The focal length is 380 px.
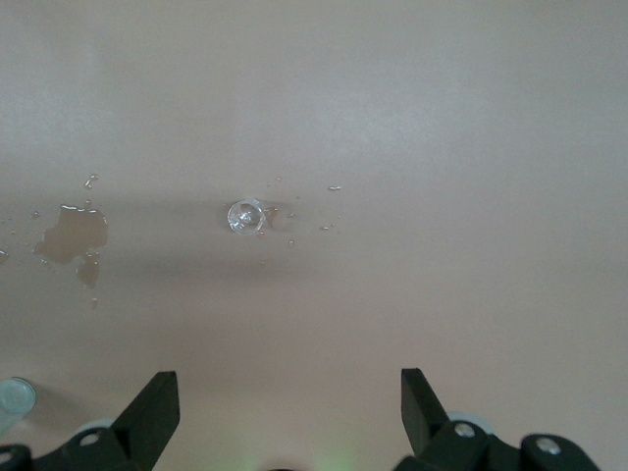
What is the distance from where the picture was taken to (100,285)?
63.7 centimetres

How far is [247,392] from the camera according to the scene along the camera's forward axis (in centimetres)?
68.6

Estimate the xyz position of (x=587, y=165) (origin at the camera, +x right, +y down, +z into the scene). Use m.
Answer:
(0.440, -0.116, 0.610)

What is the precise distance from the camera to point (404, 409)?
0.486ft

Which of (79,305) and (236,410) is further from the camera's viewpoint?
(236,410)

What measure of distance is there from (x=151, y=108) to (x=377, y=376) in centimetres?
58.6

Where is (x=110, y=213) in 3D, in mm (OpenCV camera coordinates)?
(-334, -38, 612)

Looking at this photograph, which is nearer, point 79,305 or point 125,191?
point 125,191

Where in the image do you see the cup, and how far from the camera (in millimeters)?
(246, 217), 618 millimeters

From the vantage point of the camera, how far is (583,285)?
653mm

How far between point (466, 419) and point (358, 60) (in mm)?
658

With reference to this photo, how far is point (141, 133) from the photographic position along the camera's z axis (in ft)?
1.92

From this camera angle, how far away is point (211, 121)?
584mm

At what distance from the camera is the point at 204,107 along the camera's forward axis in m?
0.58

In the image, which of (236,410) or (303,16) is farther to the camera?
(236,410)

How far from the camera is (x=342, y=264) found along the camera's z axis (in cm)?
63.8

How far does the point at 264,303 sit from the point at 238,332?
0.07 m

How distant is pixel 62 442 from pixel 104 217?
440 mm
